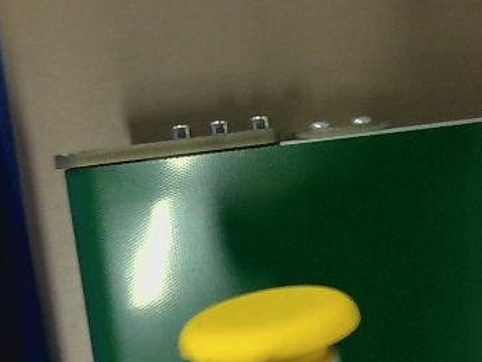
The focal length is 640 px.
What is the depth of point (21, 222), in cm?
30.1
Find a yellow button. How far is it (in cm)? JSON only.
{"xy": [273, 333], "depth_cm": 13.9}
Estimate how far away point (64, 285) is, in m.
0.305
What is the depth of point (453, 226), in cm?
22.6
